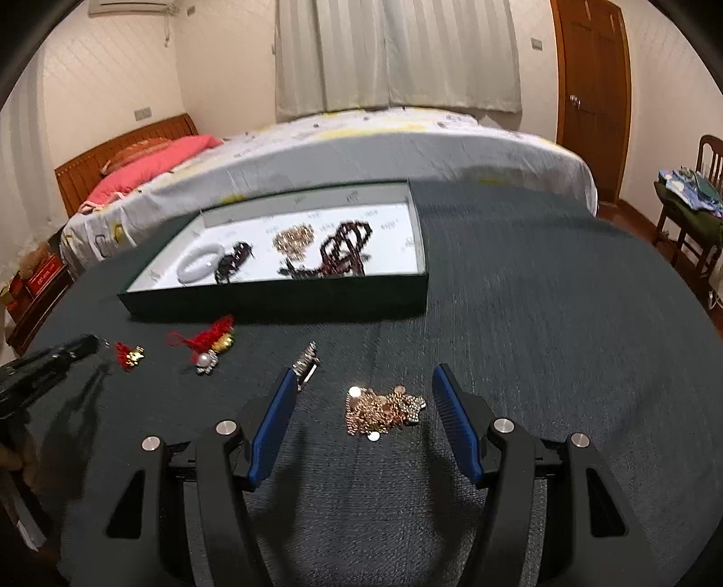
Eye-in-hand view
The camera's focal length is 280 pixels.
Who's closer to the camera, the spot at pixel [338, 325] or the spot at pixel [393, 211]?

the spot at pixel [338, 325]

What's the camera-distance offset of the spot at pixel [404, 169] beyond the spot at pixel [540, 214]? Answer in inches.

7.4 inches

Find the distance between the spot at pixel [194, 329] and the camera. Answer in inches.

8.4 inches

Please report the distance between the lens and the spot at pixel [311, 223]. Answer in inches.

13.1 inches

